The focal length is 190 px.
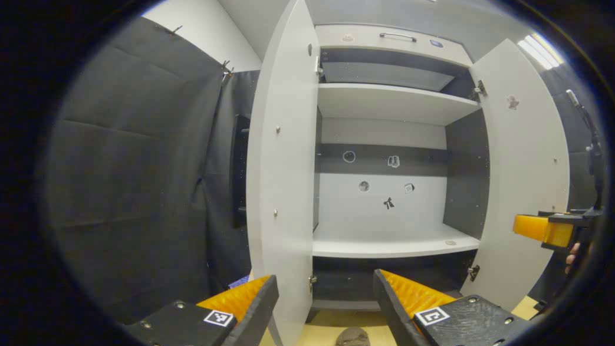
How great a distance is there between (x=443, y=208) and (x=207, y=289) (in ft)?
3.610

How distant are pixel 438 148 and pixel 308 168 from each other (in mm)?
534

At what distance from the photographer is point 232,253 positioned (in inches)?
26.78

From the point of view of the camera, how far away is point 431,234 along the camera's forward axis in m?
0.434

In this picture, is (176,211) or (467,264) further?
(176,211)

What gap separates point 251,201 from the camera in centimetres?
15.5

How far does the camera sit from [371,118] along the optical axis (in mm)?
618

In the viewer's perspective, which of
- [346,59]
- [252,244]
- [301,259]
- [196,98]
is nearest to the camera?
[252,244]

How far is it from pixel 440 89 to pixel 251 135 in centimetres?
83.3

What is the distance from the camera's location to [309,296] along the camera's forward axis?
365 mm

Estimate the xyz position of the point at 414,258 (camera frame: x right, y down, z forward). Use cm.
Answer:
(38.7, 35.2, 53.7)

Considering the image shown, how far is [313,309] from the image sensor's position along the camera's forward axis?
0.368 metres

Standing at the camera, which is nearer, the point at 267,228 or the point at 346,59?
the point at 267,228

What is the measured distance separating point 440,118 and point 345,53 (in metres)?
0.415

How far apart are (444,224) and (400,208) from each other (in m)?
0.185

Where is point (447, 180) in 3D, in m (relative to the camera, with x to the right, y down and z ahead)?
(0.506, 0.023, 0.548)

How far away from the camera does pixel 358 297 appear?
404 mm

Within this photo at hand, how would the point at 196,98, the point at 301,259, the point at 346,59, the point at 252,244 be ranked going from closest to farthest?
the point at 252,244
the point at 301,259
the point at 346,59
the point at 196,98

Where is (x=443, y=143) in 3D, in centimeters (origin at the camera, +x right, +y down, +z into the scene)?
(50.5, -13.3, 56.5)

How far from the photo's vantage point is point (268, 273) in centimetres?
15.9

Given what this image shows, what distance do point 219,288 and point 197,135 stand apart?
83.7 centimetres

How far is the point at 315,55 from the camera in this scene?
16.44 inches

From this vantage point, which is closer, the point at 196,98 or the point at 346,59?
the point at 346,59
